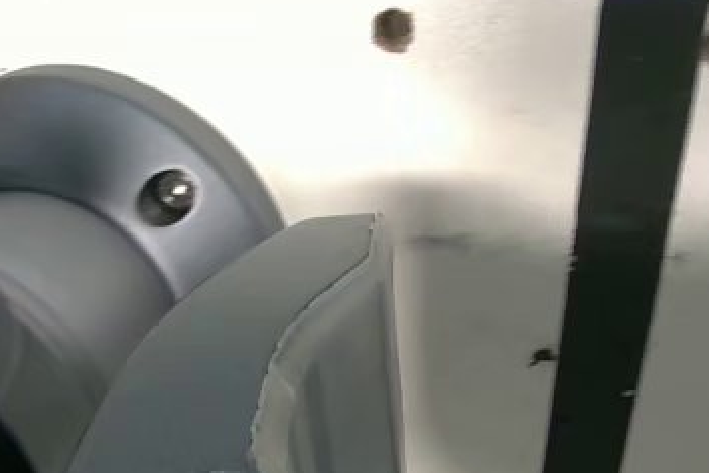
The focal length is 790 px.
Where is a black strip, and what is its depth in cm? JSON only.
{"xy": [651, 23], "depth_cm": 14.9}
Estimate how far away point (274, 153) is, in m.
0.181
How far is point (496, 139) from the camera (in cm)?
16.7
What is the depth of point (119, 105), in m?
0.171
